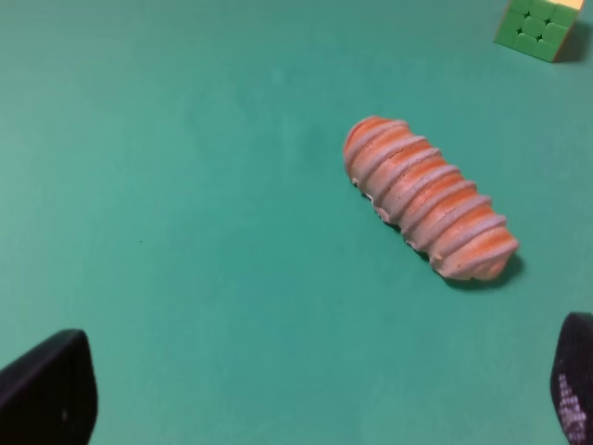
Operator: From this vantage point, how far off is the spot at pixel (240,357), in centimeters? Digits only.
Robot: 31.3
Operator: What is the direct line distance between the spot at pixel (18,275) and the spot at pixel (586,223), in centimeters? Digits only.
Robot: 36.2
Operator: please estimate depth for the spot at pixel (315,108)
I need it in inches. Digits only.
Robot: 17.3
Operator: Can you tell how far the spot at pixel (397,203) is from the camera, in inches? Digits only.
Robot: 13.3
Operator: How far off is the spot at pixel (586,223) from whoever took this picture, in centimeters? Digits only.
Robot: 38.0
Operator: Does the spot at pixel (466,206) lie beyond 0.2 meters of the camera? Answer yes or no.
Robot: yes
